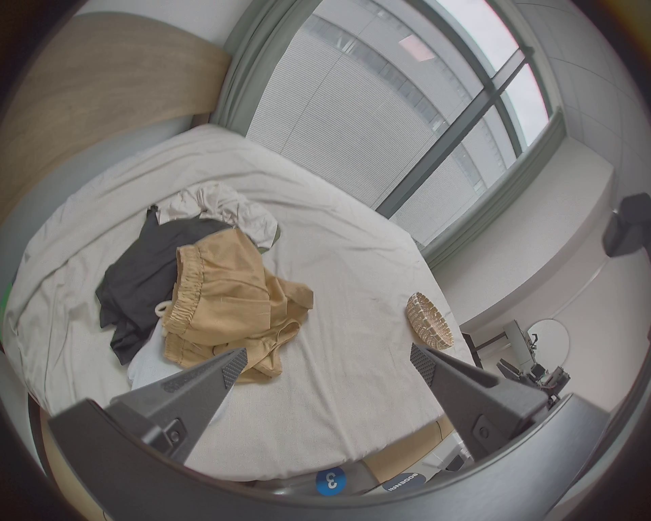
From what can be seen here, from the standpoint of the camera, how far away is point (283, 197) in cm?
71.5

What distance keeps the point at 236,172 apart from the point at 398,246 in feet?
3.552

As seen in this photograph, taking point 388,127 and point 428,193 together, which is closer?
point 388,127

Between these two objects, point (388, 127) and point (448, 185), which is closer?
point (388, 127)

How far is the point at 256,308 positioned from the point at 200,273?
3.84 inches

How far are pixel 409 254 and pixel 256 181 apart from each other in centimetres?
113.3

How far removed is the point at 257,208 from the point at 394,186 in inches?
54.00

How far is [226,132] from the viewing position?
0.853 metres

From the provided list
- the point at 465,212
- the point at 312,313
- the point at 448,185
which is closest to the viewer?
the point at 312,313

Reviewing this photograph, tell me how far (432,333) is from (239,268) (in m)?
0.638

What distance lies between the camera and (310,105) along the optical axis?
37.89 inches

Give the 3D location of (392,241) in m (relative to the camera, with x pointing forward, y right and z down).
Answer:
(1.193, 0.482, -0.134)

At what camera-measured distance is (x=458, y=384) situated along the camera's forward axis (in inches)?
1.94

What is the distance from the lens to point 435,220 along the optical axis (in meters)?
1.639

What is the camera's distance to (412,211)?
1.549m

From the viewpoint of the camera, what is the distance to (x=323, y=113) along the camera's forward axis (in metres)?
1.010

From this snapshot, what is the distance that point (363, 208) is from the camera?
131.8cm

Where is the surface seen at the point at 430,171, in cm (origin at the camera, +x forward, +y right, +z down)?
(124.8, 89.0, -75.5)

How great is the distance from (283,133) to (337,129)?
0.386m

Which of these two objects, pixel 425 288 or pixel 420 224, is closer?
pixel 425 288

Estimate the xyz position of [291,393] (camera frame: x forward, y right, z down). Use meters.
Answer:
(0.286, -0.064, 0.258)

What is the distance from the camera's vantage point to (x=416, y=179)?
1322mm

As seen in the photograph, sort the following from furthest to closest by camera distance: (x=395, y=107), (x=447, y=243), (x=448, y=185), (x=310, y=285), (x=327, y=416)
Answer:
(x=447, y=243) > (x=448, y=185) > (x=395, y=107) > (x=310, y=285) > (x=327, y=416)
